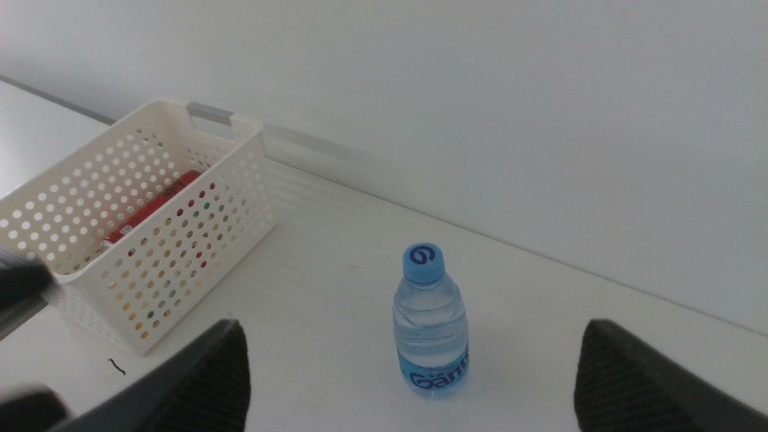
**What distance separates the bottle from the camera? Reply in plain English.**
I'd say 41.6cm.

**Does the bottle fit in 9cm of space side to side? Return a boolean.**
True

